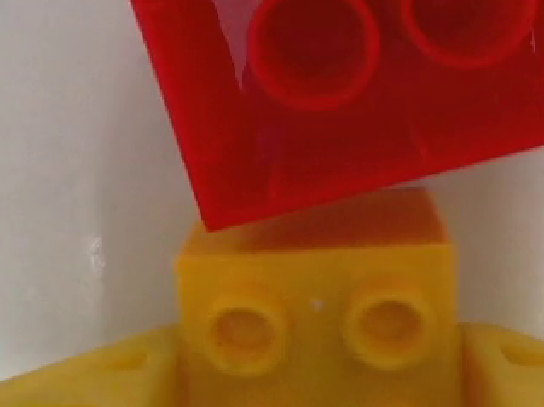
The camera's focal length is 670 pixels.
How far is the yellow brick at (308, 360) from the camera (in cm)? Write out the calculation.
Physical size ≈ 3.1 cm
Endpoints: (183, 367), (455, 352)
Apparent size = √((455 − 183)² + (367 − 352)²) = 272 px
Distance from the camera = focal length × physical size ÷ apparent size = 670 × 3.1 ÷ 272 = 7.6 cm
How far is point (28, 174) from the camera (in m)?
0.094
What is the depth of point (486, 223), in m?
0.094
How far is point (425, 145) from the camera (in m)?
0.070
